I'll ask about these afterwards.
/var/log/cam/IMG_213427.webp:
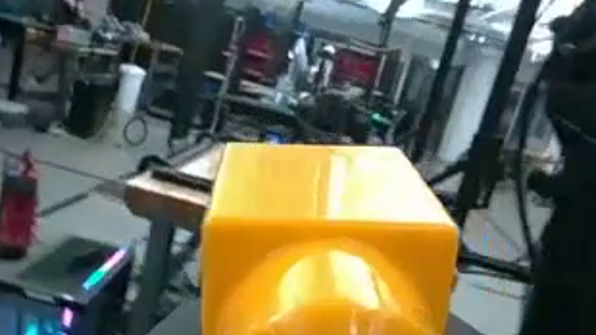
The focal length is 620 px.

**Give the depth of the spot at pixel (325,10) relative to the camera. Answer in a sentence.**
The distance between the lens and the spot at pixel (325,10) is 4.9 m.

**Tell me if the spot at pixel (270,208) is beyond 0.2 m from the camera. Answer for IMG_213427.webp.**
Nope.

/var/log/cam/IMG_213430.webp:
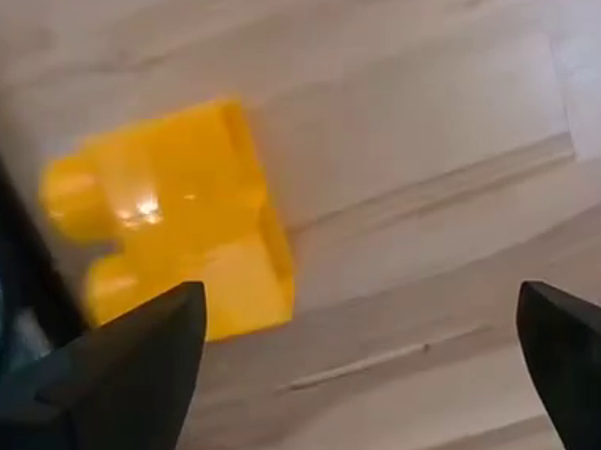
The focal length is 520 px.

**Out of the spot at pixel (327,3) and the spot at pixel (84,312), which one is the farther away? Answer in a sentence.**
From the camera's viewpoint, the farther of the spot at pixel (327,3) and the spot at pixel (84,312) is the spot at pixel (84,312).

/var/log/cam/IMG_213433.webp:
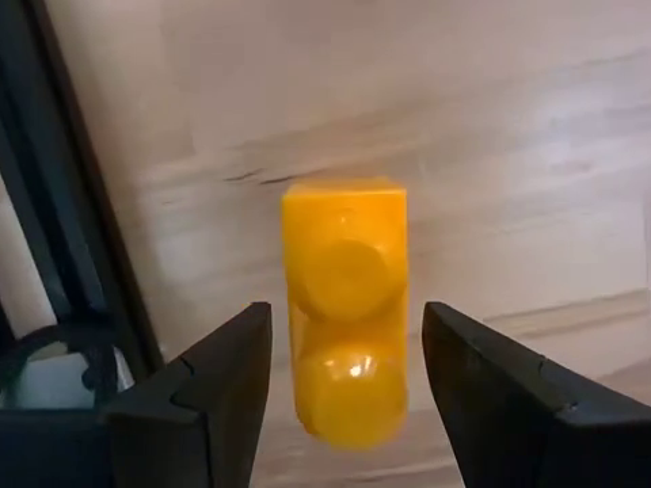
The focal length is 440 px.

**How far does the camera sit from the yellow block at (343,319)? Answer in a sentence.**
The yellow block at (343,319) lies at roughly 0.1 m from the camera.

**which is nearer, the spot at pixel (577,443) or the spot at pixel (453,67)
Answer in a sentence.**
Looking at the spot at pixel (577,443) and the spot at pixel (453,67), what sits nearer the lens is the spot at pixel (577,443).

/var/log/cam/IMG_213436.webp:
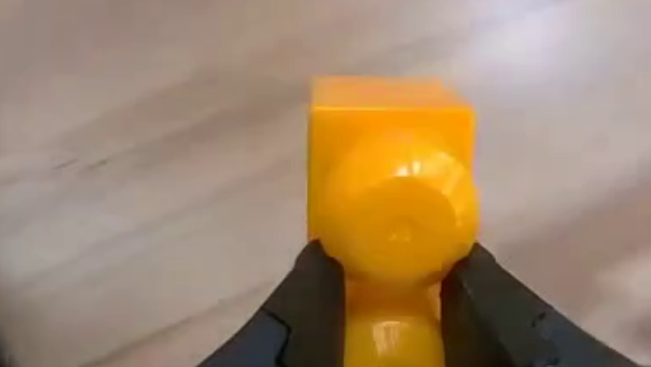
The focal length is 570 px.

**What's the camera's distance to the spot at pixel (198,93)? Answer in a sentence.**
The spot at pixel (198,93) is at a depth of 0.2 m.

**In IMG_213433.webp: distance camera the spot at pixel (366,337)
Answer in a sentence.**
Measured from the camera, the spot at pixel (366,337) is 0.1 m away.

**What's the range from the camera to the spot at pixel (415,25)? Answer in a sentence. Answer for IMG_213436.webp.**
The spot at pixel (415,25) lies at roughly 0.2 m from the camera.

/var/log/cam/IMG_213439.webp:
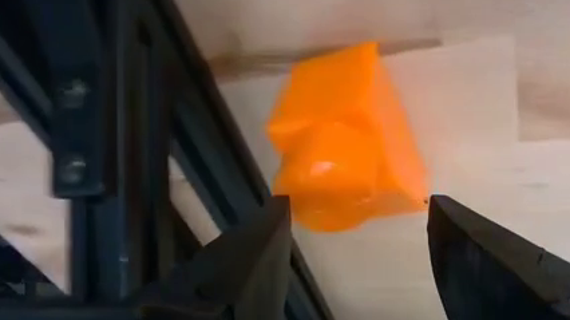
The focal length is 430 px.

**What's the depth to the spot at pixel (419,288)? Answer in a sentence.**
The distance from the camera to the spot at pixel (419,288) is 0.2 m.

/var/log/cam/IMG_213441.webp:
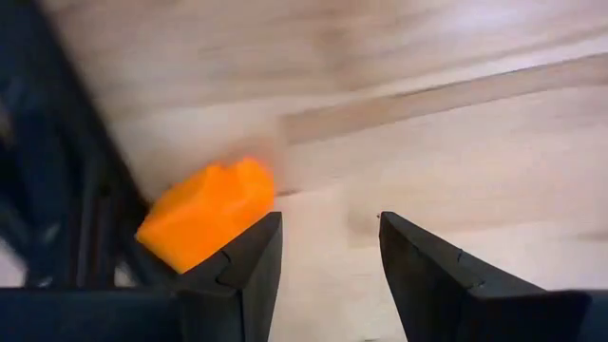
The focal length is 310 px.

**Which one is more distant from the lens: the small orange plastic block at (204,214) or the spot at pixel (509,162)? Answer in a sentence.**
Measured from the camera, the farther of the small orange plastic block at (204,214) and the spot at pixel (509,162) is the spot at pixel (509,162).

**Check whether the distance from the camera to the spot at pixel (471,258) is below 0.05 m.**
Nope.

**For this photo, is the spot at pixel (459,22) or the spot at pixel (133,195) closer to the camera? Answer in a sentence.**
Between the spot at pixel (133,195) and the spot at pixel (459,22), the nearer to the camera turns out to be the spot at pixel (459,22).

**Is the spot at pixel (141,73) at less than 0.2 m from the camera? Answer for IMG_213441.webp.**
Yep.

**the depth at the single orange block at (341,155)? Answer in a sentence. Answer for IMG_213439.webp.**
The single orange block at (341,155) lies at roughly 0.1 m from the camera.

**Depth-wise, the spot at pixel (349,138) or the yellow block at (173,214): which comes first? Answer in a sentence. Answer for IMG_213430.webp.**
Between the spot at pixel (349,138) and the yellow block at (173,214), the lens is nearest to the yellow block at (173,214).

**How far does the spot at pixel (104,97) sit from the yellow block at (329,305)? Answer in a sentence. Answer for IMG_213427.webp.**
The distance of the yellow block at (329,305) from the spot at pixel (104,97) is about 5.3 m.

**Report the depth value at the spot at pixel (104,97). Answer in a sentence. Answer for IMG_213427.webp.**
In camera coordinates, the spot at pixel (104,97) has a depth of 5.1 m.

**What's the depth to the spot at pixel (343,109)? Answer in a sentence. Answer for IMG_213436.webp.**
From where the picture was taken, the spot at pixel (343,109) is about 0.1 m away.

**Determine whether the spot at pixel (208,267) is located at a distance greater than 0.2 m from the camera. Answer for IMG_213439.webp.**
Nope.

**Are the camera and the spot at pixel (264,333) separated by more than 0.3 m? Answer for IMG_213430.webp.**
Nope.

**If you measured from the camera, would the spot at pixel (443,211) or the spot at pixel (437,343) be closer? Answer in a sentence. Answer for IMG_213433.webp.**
Measured from the camera, the closer of the spot at pixel (443,211) and the spot at pixel (437,343) is the spot at pixel (437,343).

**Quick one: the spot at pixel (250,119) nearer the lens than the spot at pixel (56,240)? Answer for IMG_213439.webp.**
Yep.

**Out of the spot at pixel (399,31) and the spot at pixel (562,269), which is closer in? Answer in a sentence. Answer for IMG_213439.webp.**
Of the spot at pixel (399,31) and the spot at pixel (562,269), the camera is closer to the spot at pixel (562,269).

